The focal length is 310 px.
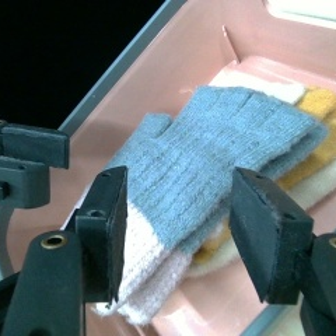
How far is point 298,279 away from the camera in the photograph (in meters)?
0.07

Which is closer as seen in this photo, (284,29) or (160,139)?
(160,139)

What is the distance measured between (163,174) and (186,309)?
0.10m

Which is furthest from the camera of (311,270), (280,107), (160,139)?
(160,139)

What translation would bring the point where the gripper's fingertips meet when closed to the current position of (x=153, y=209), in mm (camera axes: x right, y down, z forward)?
(-10, 16, 55)

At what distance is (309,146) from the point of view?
0.17 metres

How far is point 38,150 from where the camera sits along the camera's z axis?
18.3cm

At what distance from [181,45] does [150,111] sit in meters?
0.06

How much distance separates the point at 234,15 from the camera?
0.810 feet

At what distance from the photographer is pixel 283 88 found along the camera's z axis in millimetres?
220

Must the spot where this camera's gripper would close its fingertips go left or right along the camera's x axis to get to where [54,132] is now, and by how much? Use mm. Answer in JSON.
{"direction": "left", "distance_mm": 72}

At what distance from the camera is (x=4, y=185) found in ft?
0.47

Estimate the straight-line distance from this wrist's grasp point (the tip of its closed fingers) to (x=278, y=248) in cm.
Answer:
4.8

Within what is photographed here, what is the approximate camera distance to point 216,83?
0.954ft

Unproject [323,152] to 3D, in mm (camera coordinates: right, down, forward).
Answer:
(94, -10, 190)

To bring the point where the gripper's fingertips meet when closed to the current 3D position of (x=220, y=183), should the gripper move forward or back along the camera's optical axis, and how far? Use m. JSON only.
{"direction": "forward", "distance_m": 0.041}

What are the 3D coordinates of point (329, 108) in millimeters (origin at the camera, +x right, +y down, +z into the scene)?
(104, -38, 202)

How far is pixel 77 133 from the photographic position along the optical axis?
24.2 cm

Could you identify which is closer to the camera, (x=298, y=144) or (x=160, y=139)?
(x=298, y=144)

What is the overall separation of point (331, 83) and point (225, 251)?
15.0cm

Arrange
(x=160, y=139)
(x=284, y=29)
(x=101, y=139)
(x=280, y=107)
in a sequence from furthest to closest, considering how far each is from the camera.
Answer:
(x=101, y=139)
(x=284, y=29)
(x=160, y=139)
(x=280, y=107)

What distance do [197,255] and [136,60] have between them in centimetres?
15.5

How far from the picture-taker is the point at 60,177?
251mm

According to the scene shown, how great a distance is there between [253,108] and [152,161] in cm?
6.9

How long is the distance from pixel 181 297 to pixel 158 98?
164 millimetres

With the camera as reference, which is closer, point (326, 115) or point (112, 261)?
point (112, 261)

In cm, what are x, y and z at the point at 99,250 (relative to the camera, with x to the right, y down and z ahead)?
(-1.6, 1.9, 7.1)
